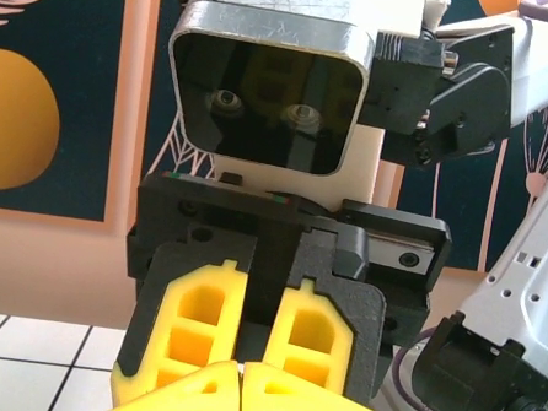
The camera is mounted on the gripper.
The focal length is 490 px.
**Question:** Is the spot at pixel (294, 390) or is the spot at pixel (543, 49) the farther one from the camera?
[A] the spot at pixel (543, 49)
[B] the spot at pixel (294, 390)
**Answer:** A

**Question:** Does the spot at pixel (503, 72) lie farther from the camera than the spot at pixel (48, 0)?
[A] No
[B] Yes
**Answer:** A

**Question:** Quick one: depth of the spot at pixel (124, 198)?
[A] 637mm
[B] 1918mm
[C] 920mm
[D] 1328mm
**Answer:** A

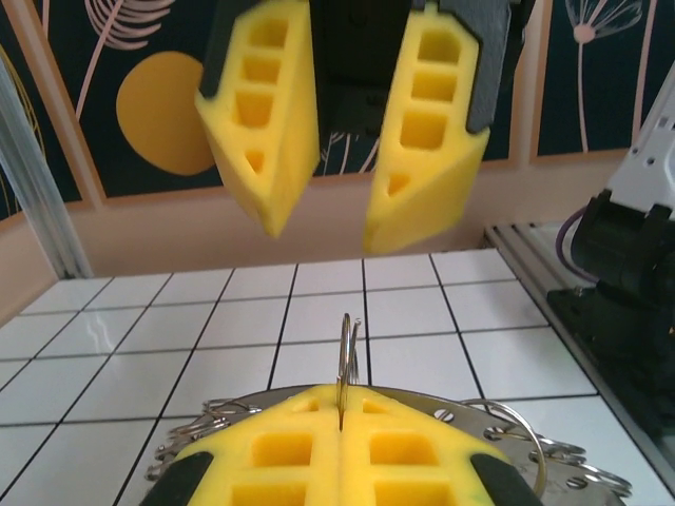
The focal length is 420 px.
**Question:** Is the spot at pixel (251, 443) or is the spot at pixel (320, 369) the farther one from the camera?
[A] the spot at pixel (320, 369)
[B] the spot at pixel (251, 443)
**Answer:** A

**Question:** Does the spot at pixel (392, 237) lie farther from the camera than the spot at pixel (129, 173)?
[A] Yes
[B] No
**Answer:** B

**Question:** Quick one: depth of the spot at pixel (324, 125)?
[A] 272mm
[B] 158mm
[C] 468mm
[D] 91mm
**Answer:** B

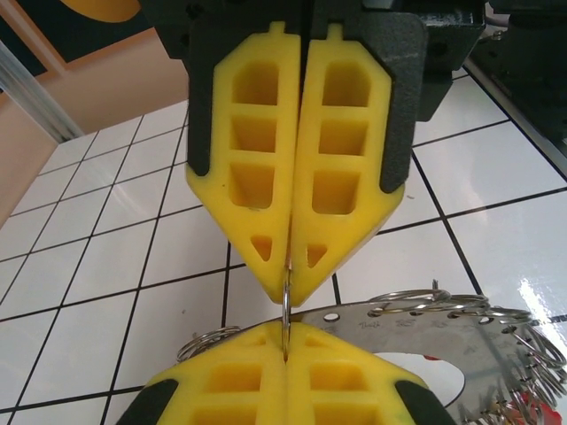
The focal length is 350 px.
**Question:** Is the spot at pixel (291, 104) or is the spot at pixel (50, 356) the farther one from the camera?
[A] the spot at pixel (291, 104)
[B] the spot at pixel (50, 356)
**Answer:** B

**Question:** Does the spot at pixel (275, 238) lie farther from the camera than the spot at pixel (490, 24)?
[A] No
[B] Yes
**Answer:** A

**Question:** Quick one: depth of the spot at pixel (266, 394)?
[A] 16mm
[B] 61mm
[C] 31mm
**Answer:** B

